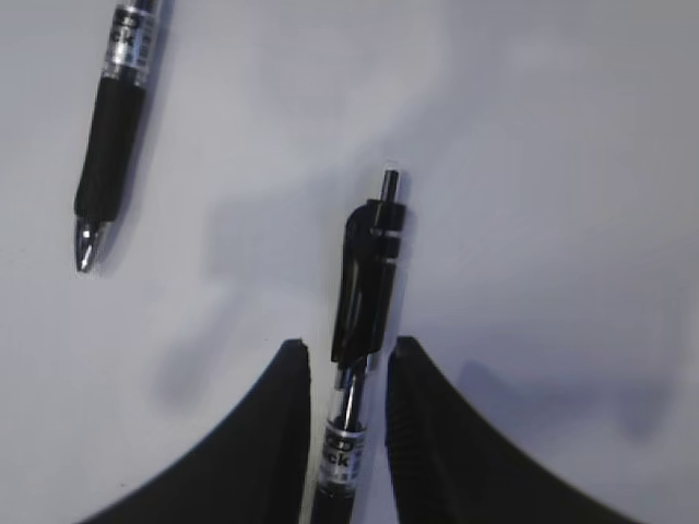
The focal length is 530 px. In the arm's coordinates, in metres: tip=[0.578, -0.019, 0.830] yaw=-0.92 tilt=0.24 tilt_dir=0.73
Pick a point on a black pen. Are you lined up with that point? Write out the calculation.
Black pen: at (365, 284)
Where the gripper would land: (346, 310)
Error right in the image ≈ 0.005 m
Error up in the image ≈ 0.007 m
Image right, in the arm's axes = (cos(yaw), sin(yaw)) = (cos(-0.92), sin(-0.92)) = (0.606, -0.796)
Image up, in the arm's axes = (-sin(yaw), cos(yaw)) = (0.796, 0.606)
Move = error right * image right + error up * image up = 0.005 * (0.606, -0.796) + 0.007 * (0.796, 0.606) = (0.009, 0.000) m
New position = tip + move = (0.578, -0.019) + (0.009, 0.000) = (0.587, -0.019) m
Length of the move = sqrt(0.009^2 + 0.000^2) = 0.009 m
Lined up (within 0.02 m)? 0.009 < 0.02, so yes
